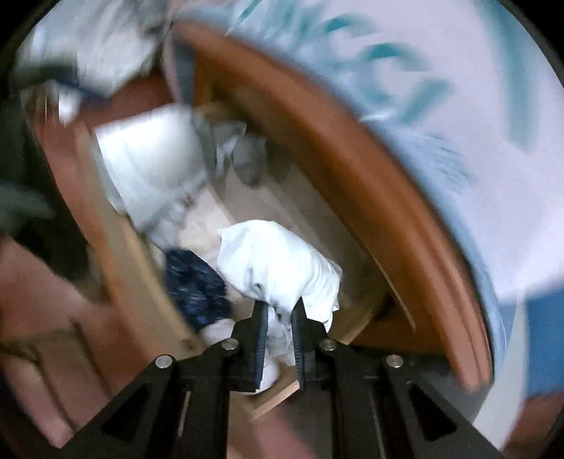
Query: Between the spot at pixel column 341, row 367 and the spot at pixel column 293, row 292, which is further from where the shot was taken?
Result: Farther: the spot at pixel column 293, row 292
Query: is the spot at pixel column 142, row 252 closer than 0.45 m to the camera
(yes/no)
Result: yes
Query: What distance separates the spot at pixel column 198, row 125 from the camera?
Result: Looks like 0.294 m.
